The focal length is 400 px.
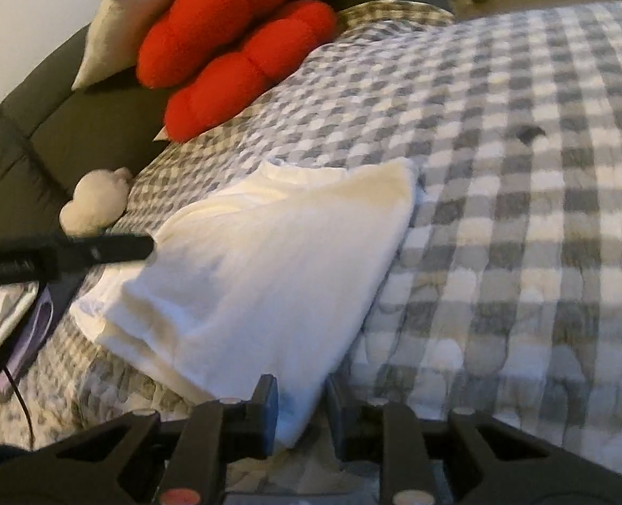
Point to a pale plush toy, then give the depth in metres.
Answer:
(96, 201), 0.637 metres

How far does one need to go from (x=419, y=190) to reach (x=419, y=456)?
0.573 ft

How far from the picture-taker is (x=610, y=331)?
0.108m

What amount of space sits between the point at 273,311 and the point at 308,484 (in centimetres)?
9.2

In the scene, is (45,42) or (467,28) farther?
(45,42)

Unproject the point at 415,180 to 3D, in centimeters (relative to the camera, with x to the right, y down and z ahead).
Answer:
(5.6, -3.9, 20.7)

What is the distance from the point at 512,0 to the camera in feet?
4.673

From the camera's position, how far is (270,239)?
244 mm

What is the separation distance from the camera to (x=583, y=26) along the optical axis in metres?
0.235

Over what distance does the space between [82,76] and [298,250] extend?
769 mm

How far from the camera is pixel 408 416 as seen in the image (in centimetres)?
8.5

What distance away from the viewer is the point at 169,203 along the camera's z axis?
521 mm

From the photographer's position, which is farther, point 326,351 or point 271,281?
point 271,281

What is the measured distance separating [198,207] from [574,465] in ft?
1.118

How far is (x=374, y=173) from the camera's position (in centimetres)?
22.8

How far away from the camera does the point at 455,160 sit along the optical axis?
218 millimetres

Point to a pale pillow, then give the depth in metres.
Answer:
[123,24], 0.532 metres

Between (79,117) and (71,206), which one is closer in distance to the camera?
(71,206)

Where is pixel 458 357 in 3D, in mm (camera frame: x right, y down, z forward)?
(56, 39, 139)
